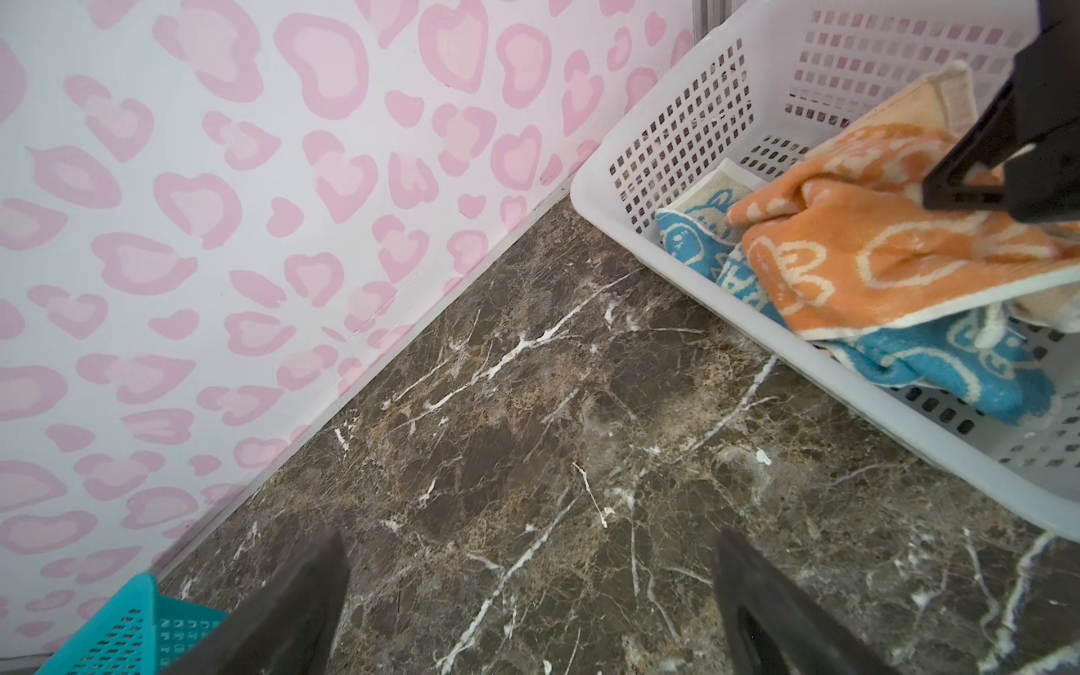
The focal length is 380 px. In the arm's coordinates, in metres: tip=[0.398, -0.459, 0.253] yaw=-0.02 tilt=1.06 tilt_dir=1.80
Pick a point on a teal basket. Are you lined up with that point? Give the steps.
Teal basket: pixel (144, 629)
Where the gripper would land, going straight down: (648, 572)
Gap right in the image ≈ -0.414 m
Gap up in the image ≈ -0.036 m
Image right, in the arm's axes = (cos(yaw), sin(yaw)) = (cos(-0.02), sin(-0.02)) = (1.000, -0.020)
Image up, in the arm's axes = (-sin(yaw), cos(yaw)) = (0.020, 1.000)
Move = gap right × image right + gap up × image up = -0.414 × (1.000, -0.020) + (-0.036) × (0.020, 1.000) = (-0.415, -0.028) m
Goal = tip + move = (0.398, -0.459) + (-0.415, -0.028) = (-0.017, -0.487) m
Length of the move = √((-0.415)² + (-0.028)²) = 0.416 m
Lined up (within 0.02 m)? 0.416 ≥ 0.02, so no
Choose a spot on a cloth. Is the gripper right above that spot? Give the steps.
Cloth: pixel (864, 263)
Where the gripper would land, going straight down: (648, 572)
Gap right in the image ≈ 0.156 m
Gap up in the image ≈ 0.136 m
Image right, in the arm's axes = (cos(yaw), sin(yaw)) = (cos(-0.02), sin(-0.02)) = (1.000, -0.020)
Image up, in the arm's axes = (-sin(yaw), cos(yaw)) = (0.020, 1.000)
Move = gap right × image right + gap up × image up = 0.156 × (1.000, -0.020) + 0.136 × (0.020, 1.000) = (0.159, 0.133) m
Goal = tip + move = (0.398, -0.459) + (0.159, 0.133) = (0.557, -0.326) m
Length of the move = √(0.159² + 0.133²) = 0.207 m
Lined up (within 0.02 m)? 0.207 ≥ 0.02, so no
